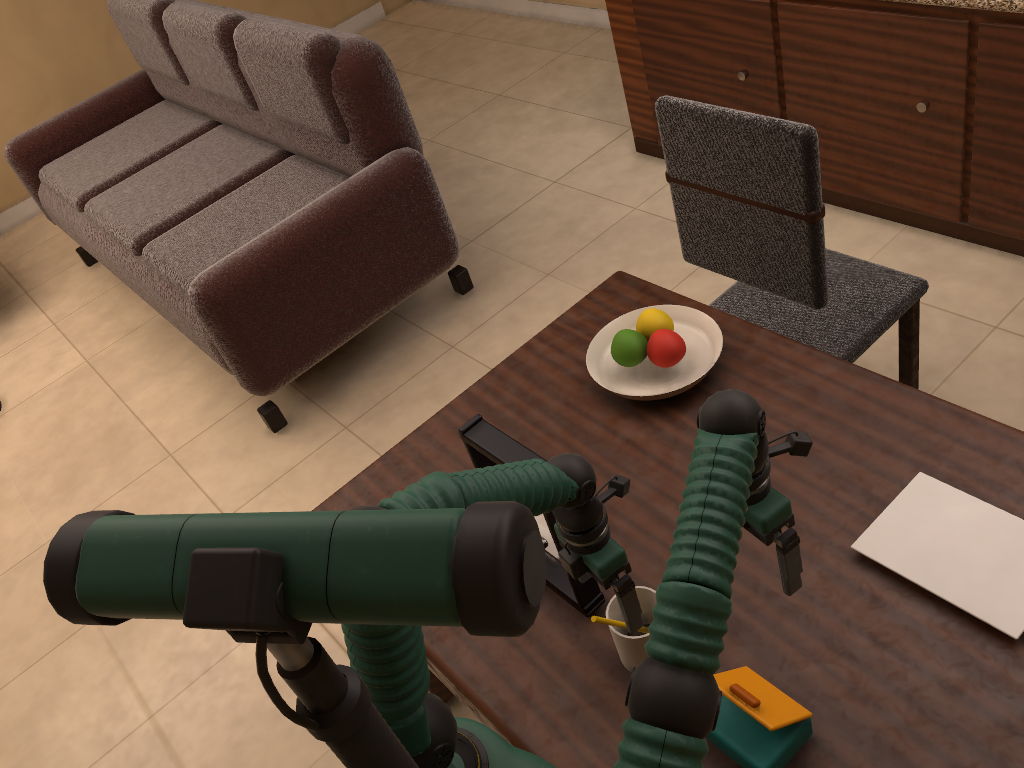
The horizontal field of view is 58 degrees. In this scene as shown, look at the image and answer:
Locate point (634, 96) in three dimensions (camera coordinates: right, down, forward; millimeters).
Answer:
(574, -1348, 4324)

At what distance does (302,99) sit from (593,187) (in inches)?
58.61

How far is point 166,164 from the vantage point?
4.433m

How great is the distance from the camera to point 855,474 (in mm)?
1804

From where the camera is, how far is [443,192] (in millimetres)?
4785

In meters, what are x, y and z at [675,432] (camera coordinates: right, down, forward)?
(0.358, 0.106, 2.018)

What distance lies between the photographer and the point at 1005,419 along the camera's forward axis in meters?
2.756

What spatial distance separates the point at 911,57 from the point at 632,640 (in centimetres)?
247.1

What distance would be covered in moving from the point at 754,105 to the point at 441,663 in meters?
2.849

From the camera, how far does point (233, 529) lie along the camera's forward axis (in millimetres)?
678

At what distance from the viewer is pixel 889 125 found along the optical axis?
3.334 metres

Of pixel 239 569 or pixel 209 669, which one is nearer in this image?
pixel 239 569

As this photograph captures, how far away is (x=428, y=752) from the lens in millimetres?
1107

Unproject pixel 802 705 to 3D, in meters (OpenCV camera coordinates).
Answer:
(0.471, 0.522, 1.497)

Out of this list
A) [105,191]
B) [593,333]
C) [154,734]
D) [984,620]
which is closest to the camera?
[984,620]

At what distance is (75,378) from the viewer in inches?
174.04

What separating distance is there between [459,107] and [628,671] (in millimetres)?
4485

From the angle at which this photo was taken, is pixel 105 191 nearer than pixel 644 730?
No

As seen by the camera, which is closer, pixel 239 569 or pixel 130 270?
pixel 239 569

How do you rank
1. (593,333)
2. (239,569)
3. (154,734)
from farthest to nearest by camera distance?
(154,734) > (593,333) > (239,569)

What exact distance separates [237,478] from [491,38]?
3.901 meters

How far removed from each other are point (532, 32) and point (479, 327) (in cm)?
308.7

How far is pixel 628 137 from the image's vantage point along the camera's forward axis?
15.338 feet
